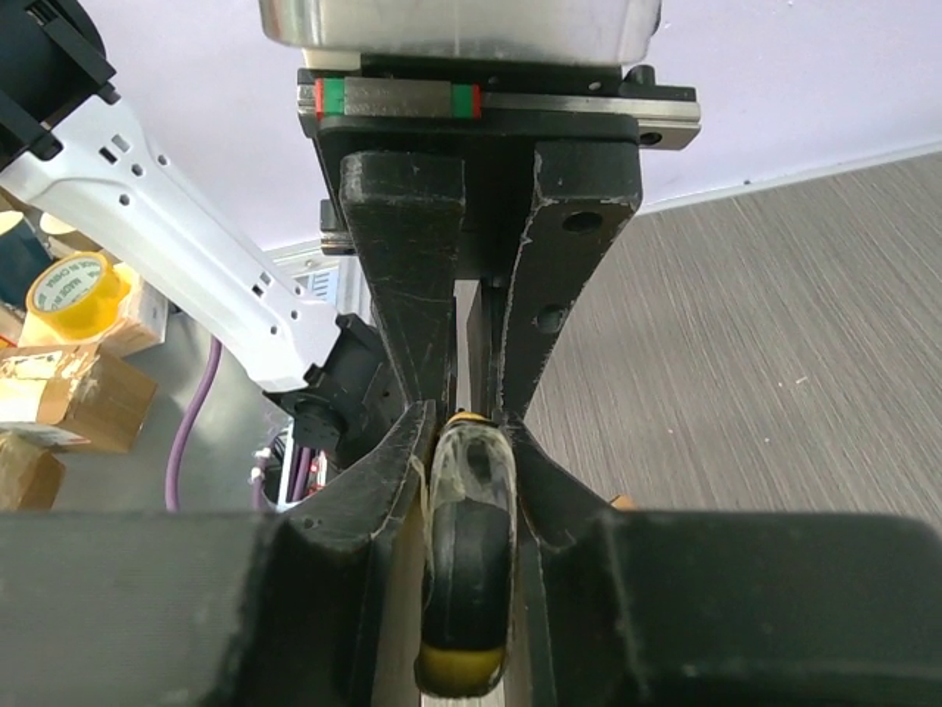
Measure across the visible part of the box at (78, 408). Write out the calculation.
Physical span ≈ 10.3 cm
Edges: (78, 345), (78, 449)
Apparent span = 449 - 345 = 104 px
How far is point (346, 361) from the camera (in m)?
0.409
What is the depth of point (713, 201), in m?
0.632
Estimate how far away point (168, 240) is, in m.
0.316
